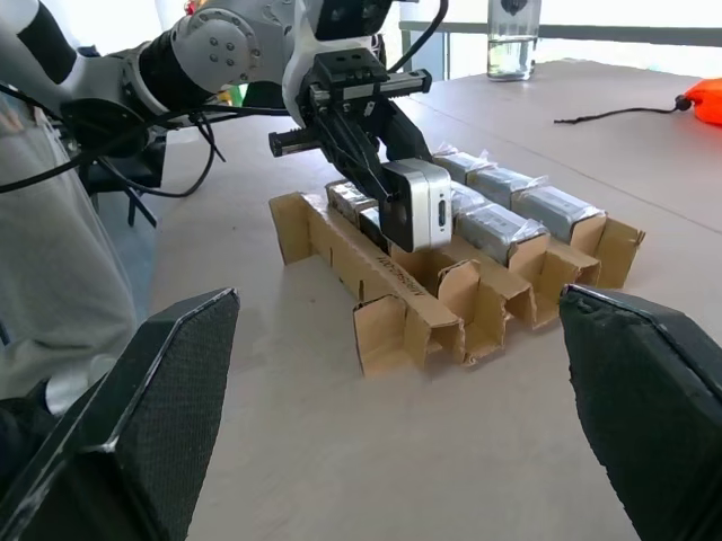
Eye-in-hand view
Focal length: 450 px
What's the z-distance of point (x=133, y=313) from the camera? Around 0.906 metres
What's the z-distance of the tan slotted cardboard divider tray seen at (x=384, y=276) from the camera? Around 0.247 metres
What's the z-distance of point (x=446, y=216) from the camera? Around 0.226 metres
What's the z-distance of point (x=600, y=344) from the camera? Around 0.082 metres
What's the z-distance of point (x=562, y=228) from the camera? Around 0.262 metres
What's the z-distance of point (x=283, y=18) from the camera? Around 0.299 metres
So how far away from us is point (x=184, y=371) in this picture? Around 0.072 metres
